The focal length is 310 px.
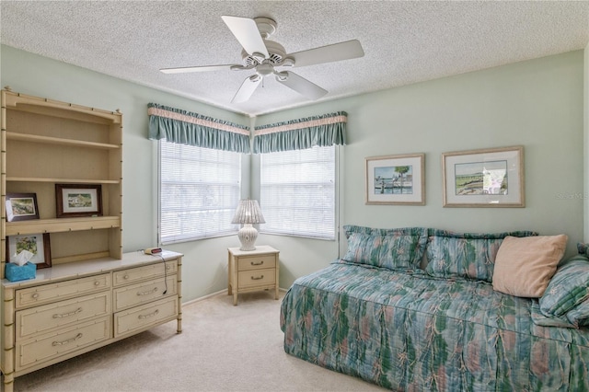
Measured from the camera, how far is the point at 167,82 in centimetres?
329

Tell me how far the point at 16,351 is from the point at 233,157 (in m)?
3.03

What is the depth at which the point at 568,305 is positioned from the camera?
178cm

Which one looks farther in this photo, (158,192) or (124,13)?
(158,192)

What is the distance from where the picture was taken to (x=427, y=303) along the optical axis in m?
2.21

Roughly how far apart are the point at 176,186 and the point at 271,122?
5.28 feet

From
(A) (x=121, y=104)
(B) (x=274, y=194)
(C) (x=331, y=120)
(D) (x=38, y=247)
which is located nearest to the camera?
(D) (x=38, y=247)

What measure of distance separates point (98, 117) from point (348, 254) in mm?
2833

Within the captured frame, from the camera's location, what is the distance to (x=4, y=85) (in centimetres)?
246

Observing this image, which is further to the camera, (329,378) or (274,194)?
(274,194)

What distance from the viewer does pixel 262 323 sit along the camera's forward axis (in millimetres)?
3266

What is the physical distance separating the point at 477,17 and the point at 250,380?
9.83ft

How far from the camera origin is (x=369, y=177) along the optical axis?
361 centimetres

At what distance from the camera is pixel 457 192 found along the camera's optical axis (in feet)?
10.0

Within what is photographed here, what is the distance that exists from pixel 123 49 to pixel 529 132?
355cm

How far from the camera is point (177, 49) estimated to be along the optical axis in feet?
8.27

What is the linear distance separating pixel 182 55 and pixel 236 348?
2.59 m

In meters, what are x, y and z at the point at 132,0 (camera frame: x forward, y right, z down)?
(1.89, -0.99, -1.20)

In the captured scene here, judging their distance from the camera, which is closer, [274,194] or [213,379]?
[213,379]

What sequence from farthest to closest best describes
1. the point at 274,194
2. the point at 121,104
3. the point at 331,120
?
the point at 274,194 → the point at 331,120 → the point at 121,104

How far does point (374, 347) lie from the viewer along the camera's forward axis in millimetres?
2248

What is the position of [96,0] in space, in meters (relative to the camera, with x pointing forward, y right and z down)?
(1.88, -1.21, -1.19)

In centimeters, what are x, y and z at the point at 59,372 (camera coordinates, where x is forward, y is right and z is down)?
(237, -181, 135)
